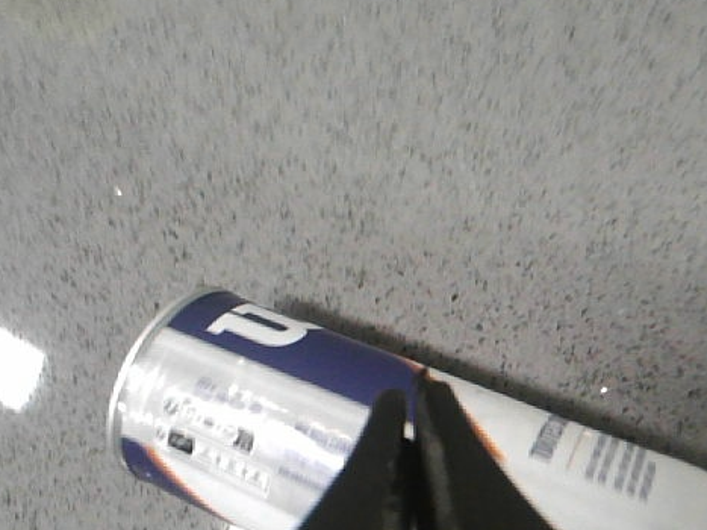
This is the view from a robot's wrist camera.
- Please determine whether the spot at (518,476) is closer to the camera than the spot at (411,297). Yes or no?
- Yes.
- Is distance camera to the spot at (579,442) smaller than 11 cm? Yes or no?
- No.
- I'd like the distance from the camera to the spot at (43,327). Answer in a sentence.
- I'd estimate 35.2 cm.
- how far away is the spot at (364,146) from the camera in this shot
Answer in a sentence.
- It's about 32.9 cm away.
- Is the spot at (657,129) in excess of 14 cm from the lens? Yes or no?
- Yes.
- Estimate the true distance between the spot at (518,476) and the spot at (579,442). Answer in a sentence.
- That's roughly 2.2 cm.
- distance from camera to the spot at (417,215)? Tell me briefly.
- 31.0 cm, roughly.
